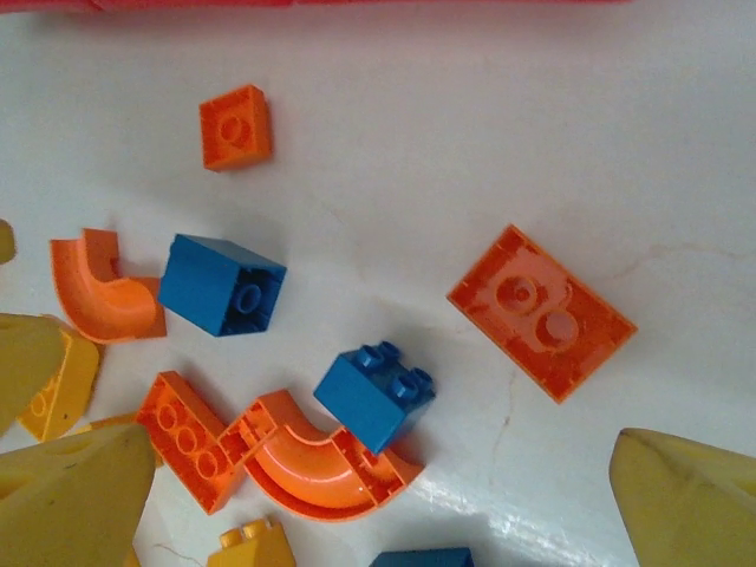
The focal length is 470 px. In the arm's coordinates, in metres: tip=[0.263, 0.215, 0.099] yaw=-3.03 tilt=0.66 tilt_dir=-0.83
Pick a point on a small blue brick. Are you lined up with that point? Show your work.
Small blue brick: pixel (376, 396)
Going straight down, the gripper lands at: (477, 387)
Offset right in the picture ≈ -0.027 m
Offset up in the picture ≈ 0.000 m
Picture right, in the arm's axes = (cos(yaw), sin(yaw)) = (cos(-3.03), sin(-3.03)) = (-0.994, -0.111)
Picture up, in the arm's axes = (-sin(yaw), cos(yaw)) = (0.111, -0.994)
Move = offset right × picture right + offset up × picture up = -0.027 × (-0.994, -0.111) + 0.000 × (0.111, -0.994) = (0.027, 0.003) m
Target = tip + move = (0.263, 0.215) + (0.027, 0.003) = (0.290, 0.218) m
Distance to move = √(0.027² + 0.003²) = 0.027 m
Lined up (within 0.02 m)? 0.027 ≥ 0.02, so no
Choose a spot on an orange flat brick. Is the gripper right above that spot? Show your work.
Orange flat brick: pixel (542, 310)
Going straight down, the gripper lands at: (477, 387)
Offset right in the picture ≈ 0.025 m
Offset up in the picture ≈ 0.028 m
Picture right, in the arm's axes = (cos(yaw), sin(yaw)) = (cos(-3.03), sin(-3.03)) = (-0.994, -0.111)
Picture up, in the arm's axes = (-sin(yaw), cos(yaw)) = (0.111, -0.994)
Move = offset right × picture right + offset up × picture up = 0.025 × (-0.994, -0.111) + 0.028 × (0.111, -0.994) = (-0.022, -0.031) m
Target = tip + move = (0.263, 0.215) + (-0.022, -0.031) = (0.241, 0.184) m
Distance to move = √((-0.022)² + (-0.031)²) = 0.038 m
Lined up (within 0.02 m)? 0.038 ≥ 0.02, so no
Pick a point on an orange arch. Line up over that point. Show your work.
Orange arch: pixel (320, 467)
Going straight down, the gripper lands at: (477, 387)
Offset right in the picture ≈ -0.061 m
Offset up in the picture ≈ -0.034 m
Picture right, in the arm's axes = (cos(yaw), sin(yaw)) = (cos(-3.03), sin(-3.03)) = (-0.994, -0.111)
Picture up, in the arm's axes = (-sin(yaw), cos(yaw)) = (0.111, -0.994)
Move = offset right × picture right + offset up × picture up = -0.061 × (-0.994, -0.111) + (-0.034) × (0.111, -0.994) = (0.057, 0.041) m
Target = tip + move = (0.263, 0.215) + (0.057, 0.041) = (0.320, 0.256) m
Distance to move = √(0.057² + 0.041²) = 0.070 m
Lined up to begin with (within 0.02 m)? 0.070 ≥ 0.02, so no
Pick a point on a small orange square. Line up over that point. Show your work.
Small orange square: pixel (234, 125)
Going straight down, the gripper lands at: (477, 387)
Offset right in the picture ≈ -0.110 m
Offset up in the picture ≈ 0.114 m
Picture right, in the arm's axes = (cos(yaw), sin(yaw)) = (cos(-3.03), sin(-3.03)) = (-0.994, -0.111)
Picture up, in the arm's axes = (-sin(yaw), cos(yaw)) = (0.111, -0.994)
Move = offset right × picture right + offset up × picture up = -0.110 × (-0.994, -0.111) + 0.114 × (0.111, -0.994) = (0.122, -0.101) m
Target = tip + move = (0.263, 0.215) + (0.122, -0.101) = (0.385, 0.114) m
Distance to move = √(0.122² + (-0.101)²) = 0.158 m
Lined up to begin with (within 0.02 m)? 0.158 ≥ 0.02, so no
